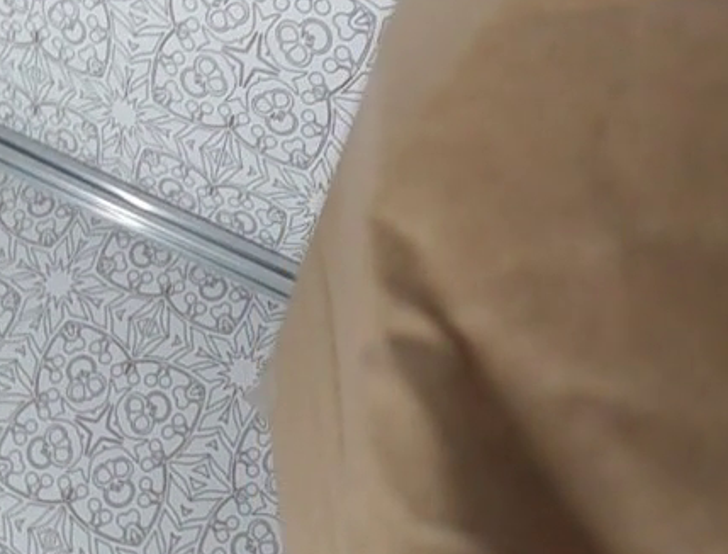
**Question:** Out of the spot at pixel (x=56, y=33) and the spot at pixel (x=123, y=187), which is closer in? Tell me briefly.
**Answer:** Going with the spot at pixel (x=56, y=33).

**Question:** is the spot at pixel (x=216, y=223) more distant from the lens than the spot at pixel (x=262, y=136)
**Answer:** Yes

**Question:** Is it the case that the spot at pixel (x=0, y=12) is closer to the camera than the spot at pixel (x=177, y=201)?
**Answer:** Yes

